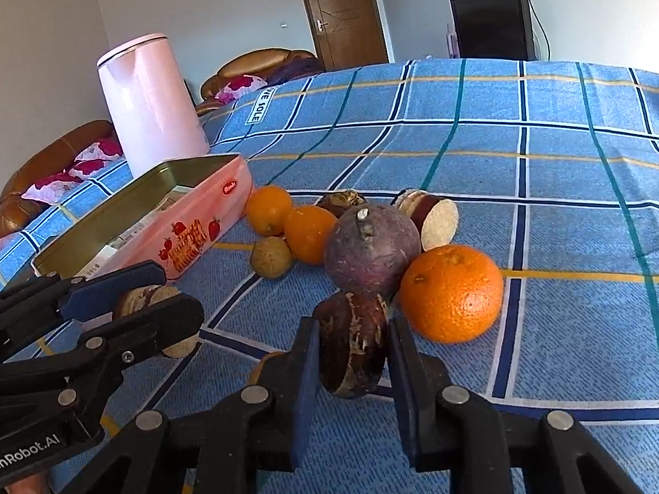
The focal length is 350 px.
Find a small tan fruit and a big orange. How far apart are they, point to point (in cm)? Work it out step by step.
Small tan fruit: pixel (272, 256), depth ~ 20.6 cm
Big orange: pixel (452, 292), depth ~ 13.6 cm
Gap in the image plane ~ 8.8 cm
Depth gap = 20.6 - 13.6 = 7.0 cm
Straight-line distance = sqrt(gap in the image plane**2 + depth gap**2) = sqrt(8.8**2 + 7.0**2) = 11.2 cm
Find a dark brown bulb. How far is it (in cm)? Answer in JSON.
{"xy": [352, 344], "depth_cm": 10.5}
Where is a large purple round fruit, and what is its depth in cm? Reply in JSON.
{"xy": [372, 249], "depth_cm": 16.1}
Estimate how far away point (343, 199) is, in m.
0.237
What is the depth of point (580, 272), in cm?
15.8
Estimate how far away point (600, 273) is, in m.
0.152
